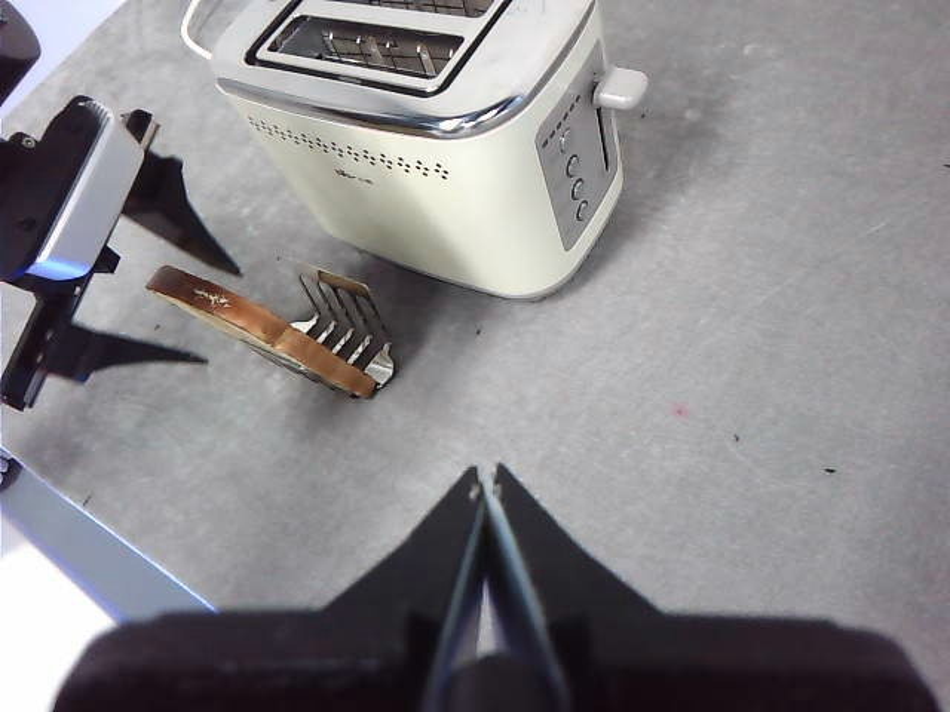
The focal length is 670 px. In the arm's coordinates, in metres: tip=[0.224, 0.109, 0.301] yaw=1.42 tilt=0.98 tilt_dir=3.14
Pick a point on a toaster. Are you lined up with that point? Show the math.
Toaster: at (440, 129)
Where the gripper would land, going straight down: (601, 710)
Gap right in the image ≈ -0.049 m
Gap up in the image ≈ 0.254 m
Image right, in the arm's axes = (cos(yaw), sin(yaw)) = (cos(1.42), sin(1.42)) = (0.150, 0.989)
Image up, in the arm's axes = (-sin(yaw), cos(yaw)) = (-0.989, 0.150)
Move = gap right × image right + gap up × image up = -0.049 × (0.150, 0.989) + 0.254 × (-0.989, 0.150) = (-0.259, -0.010) m
Goal = tip + move = (0.224, 0.109) + (-0.259, -0.010) = (-0.035, 0.099) m
Distance to move = √((-0.259)² + (-0.010)²) = 0.259 m
Lined up (within 0.02 m)? 0.259 ≥ 0.02, so no
